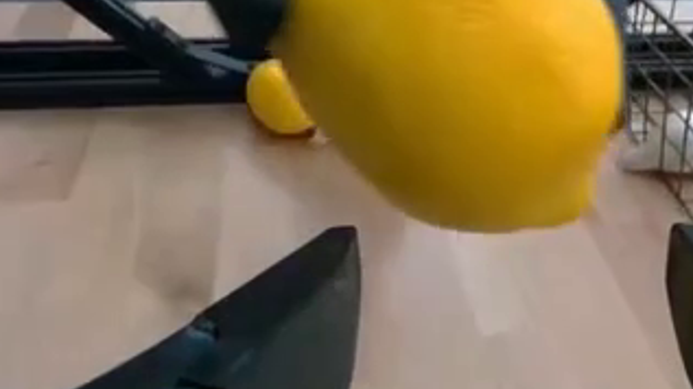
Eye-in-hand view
closer to camera: the lemon at <451, 29> or the point at <656, 265>? Answer: the lemon at <451, 29>
closer to camera: the point at <652, 62> or the point at <650, 160>? Answer: the point at <650, 160>
closer to camera: the point at <81, 73> or the point at <652, 350>? Answer: the point at <652, 350>
